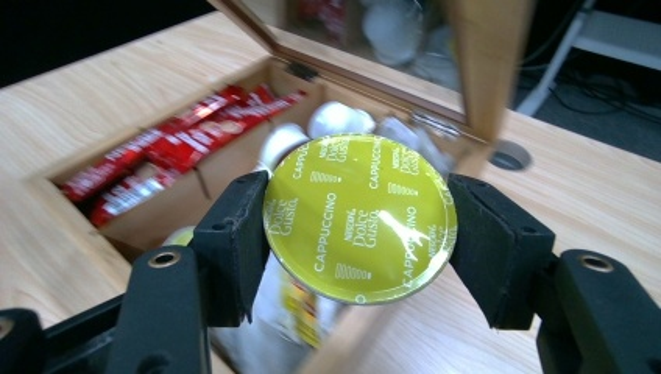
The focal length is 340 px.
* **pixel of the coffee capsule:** (359,228)
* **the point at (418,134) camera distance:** 260mm
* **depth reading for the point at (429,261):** 77mm
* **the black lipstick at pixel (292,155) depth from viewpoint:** not in the image
